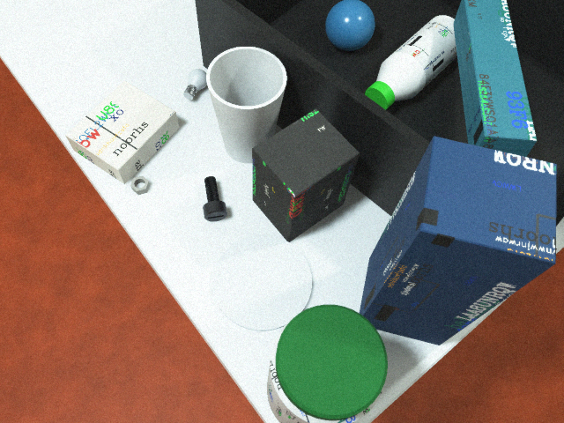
<question>camera distance: the surface at (324,380) less than the nut located at (140,181)?
A. Yes
B. No</question>
<answer>A.</answer>
<question>The bulb located at (195,83) is how far from the camera?
A. 57.6 centimetres
B. 112.5 centimetres</question>
<answer>A.</answer>
<question>Tell me the distance between the camera and the box located at (461,241).
A. 29.5 centimetres
B. 51.4 centimetres
C. 89.3 centimetres</question>
<answer>A.</answer>
<question>What's the depth of the surface at (153,159) in this frame?
A. 87.5 centimetres
B. 34.7 centimetres
C. 55.1 centimetres</question>
<answer>C.</answer>
